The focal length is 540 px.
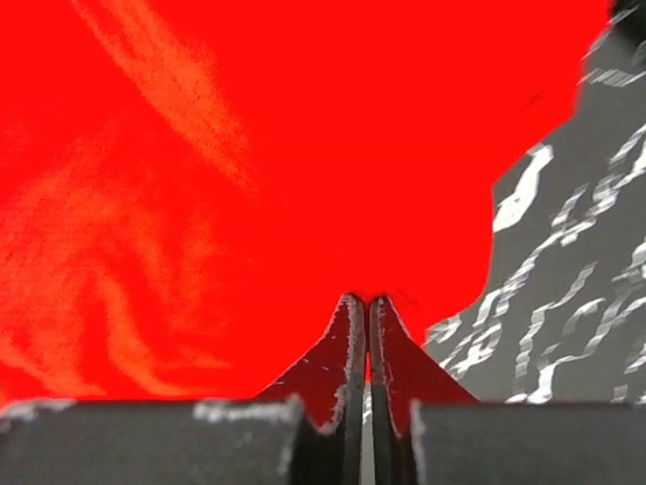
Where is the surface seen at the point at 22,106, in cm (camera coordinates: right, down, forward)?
(-13.8, -6.3, 25.9)

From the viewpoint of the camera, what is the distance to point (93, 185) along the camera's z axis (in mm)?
272

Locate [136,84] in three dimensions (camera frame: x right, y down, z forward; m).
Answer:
(-0.086, -0.073, 0.254)

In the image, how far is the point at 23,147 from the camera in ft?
0.867

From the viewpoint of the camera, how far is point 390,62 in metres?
0.245

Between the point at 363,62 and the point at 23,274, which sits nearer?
the point at 363,62

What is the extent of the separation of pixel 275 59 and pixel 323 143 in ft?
0.139

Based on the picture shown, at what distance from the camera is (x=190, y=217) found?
27.7cm

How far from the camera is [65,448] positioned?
0.034 meters

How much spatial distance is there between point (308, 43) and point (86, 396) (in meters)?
0.213

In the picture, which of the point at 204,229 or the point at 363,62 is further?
the point at 204,229

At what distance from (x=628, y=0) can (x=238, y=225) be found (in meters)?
0.231

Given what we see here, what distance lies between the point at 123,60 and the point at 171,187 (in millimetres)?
61

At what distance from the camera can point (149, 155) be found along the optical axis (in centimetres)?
26.8

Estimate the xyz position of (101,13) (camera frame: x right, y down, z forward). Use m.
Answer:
(-0.095, -0.099, 0.238)

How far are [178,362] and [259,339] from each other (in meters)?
0.044

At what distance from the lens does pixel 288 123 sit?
9.79 inches

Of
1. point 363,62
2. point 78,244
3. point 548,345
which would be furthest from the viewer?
point 548,345

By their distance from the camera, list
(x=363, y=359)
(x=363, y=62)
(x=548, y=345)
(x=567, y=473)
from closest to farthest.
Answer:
(x=567, y=473) < (x=363, y=359) < (x=363, y=62) < (x=548, y=345)

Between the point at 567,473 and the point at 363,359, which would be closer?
the point at 567,473

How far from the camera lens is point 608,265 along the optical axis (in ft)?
1.020

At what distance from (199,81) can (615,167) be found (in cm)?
23.1

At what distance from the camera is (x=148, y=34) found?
0.770 feet
